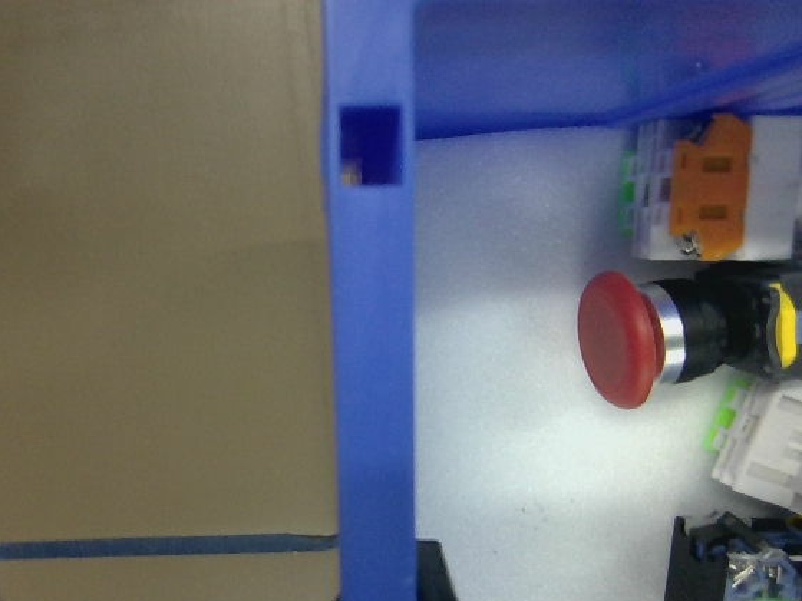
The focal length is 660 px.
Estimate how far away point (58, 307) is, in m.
0.315
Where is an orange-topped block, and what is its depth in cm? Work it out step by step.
Location: (710, 187)
Edge pixels: (713, 115), (713, 260)
Apparent span = 260 - 115 = 145 px
Real span ≈ 4.8 cm
Depth = focal length × real span / apparent span = 660 × 4.8 / 145 = 21.8 cm
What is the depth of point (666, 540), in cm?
28.6
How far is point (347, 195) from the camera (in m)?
0.088
